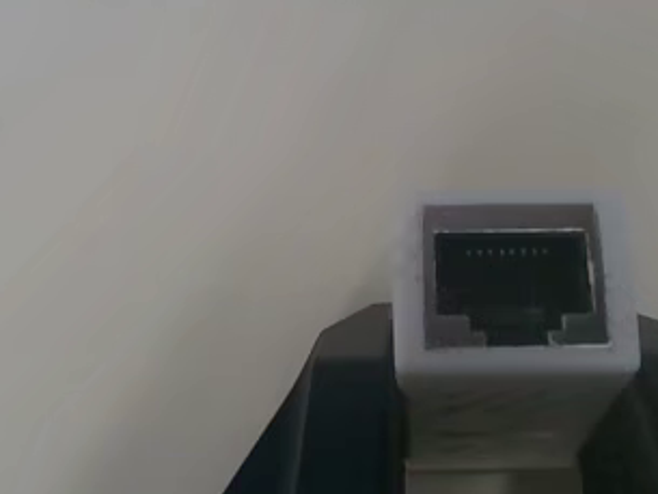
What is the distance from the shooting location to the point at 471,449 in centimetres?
8.7

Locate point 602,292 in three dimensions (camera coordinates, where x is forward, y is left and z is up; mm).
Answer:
(73, -24, -4)

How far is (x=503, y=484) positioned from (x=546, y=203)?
3.2 cm

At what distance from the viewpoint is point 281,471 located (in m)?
0.069

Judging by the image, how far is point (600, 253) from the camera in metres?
0.074

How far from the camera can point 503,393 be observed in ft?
0.251

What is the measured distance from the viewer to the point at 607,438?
7.8 cm

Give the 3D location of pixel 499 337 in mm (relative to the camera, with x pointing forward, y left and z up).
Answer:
(73, -15, -8)

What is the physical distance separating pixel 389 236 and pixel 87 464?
4.3 centimetres

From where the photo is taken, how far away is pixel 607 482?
77mm

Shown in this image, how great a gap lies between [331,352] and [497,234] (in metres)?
0.019

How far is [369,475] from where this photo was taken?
0.066 meters

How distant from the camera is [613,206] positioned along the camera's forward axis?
0.075 meters

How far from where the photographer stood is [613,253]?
74 mm

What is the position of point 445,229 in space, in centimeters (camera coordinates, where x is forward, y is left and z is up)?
(7.6, -1.1, 0.2)

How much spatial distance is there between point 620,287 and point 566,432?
1.8cm

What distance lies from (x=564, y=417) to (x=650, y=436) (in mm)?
12
